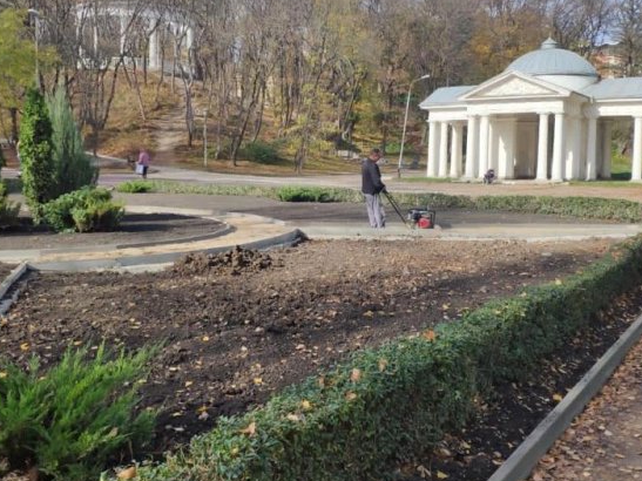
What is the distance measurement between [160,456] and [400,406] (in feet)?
4.26

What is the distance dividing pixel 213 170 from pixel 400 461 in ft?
159

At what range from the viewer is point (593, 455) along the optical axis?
14.9ft

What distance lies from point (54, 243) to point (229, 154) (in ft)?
156

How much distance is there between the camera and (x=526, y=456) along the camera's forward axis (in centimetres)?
420

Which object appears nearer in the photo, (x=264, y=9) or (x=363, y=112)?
(x=264, y=9)

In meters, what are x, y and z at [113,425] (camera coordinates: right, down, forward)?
(-0.99, 0.88, 3.45)

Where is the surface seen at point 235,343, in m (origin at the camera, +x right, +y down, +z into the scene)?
(-0.71, 0.84, 5.96)

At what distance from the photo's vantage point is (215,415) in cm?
438

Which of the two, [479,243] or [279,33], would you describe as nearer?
[479,243]

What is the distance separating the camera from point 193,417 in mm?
4349

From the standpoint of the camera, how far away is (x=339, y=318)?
22.4ft

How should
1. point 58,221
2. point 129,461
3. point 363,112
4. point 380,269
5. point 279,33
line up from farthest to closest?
point 363,112 > point 279,33 > point 58,221 > point 380,269 > point 129,461

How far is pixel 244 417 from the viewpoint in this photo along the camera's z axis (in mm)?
3306

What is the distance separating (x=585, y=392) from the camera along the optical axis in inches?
213

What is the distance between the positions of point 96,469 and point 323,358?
254 centimetres

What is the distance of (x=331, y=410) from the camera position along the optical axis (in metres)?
3.37

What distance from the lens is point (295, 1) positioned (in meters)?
52.7

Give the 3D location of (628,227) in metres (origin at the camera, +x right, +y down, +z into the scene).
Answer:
(6.36, -0.28, 14.90)

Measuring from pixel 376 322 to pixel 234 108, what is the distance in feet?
197

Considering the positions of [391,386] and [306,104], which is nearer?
[391,386]

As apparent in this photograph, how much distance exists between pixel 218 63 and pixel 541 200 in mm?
41561

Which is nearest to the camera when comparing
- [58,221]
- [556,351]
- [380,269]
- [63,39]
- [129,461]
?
[129,461]
